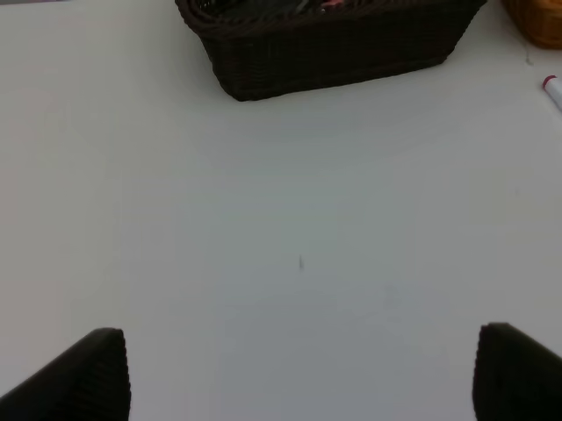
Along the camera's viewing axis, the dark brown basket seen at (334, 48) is 47.6 cm out.
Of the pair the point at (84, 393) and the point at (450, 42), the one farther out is the point at (450, 42).
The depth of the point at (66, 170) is 46.0 cm.
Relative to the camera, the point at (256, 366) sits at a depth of 35.6 cm.
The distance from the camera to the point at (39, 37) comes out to 57.7 cm.
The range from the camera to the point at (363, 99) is 52.2 cm.
